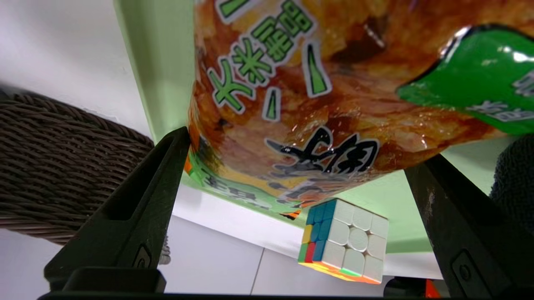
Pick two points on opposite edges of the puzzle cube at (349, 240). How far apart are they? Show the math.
Physical size ≈ 7.4 cm
Endpoints: (304, 231), (385, 248)
Size in pixels = √((385 − 304)² + (248 − 231)²) = 83 px
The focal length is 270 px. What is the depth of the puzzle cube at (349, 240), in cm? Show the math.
Distance = focal length × physical size ÷ size in pixels = 270 × 7.4 ÷ 83 = 24.1 cm
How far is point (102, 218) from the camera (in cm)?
7.3
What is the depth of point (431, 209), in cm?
9.0
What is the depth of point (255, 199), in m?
0.13
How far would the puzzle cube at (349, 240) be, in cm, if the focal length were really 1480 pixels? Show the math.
Distance = focal length × physical size ÷ size in pixels = 1480 × 7.4 ÷ 83 = 132.0 cm
